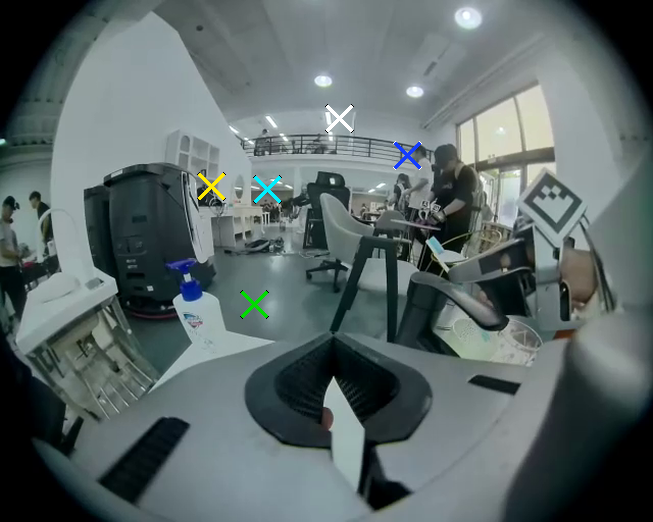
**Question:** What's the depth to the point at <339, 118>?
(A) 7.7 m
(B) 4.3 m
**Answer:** (B) 4.3 m

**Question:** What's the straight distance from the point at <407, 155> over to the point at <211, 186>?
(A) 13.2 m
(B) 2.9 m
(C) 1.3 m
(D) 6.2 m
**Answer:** (D) 6.2 m

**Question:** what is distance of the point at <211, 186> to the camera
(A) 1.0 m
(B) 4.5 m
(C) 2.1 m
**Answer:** (C) 2.1 m

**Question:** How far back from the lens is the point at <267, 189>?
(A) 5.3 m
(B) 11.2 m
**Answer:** (A) 5.3 m

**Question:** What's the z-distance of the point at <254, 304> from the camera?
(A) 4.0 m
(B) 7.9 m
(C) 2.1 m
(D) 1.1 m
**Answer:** (D) 1.1 m

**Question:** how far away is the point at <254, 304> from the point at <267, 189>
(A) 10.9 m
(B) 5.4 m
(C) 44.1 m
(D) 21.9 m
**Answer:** (B) 5.4 m

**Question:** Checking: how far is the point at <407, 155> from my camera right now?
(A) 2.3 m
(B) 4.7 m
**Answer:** (B) 4.7 m

